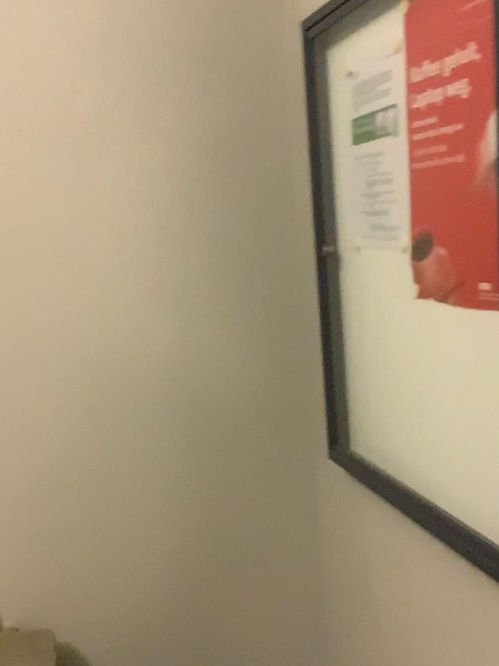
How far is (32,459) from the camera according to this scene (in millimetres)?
2464

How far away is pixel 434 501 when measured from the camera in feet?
6.16

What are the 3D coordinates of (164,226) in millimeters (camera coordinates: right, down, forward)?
(-237, -296, 2486)

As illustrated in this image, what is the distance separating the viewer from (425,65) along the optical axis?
1705mm

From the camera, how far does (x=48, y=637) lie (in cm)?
249

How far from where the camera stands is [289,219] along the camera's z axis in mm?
2567

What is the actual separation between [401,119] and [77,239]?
1001 millimetres

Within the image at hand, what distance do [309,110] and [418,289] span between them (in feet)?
2.20

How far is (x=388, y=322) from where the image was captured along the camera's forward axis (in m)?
2.01

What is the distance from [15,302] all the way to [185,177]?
58cm

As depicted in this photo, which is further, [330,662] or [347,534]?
[330,662]

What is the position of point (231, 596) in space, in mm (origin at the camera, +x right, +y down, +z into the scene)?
(-55, 786, 2651)

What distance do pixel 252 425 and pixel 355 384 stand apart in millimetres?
451

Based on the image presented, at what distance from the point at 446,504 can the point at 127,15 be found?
5.00 ft

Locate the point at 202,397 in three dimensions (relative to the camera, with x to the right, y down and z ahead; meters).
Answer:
(-0.14, 0.19, 2.56)

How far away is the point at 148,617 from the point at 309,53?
5.37 feet

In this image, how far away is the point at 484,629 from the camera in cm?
170

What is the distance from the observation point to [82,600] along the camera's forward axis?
8.34 ft

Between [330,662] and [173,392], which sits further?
[330,662]

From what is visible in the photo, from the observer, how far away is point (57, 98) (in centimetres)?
237
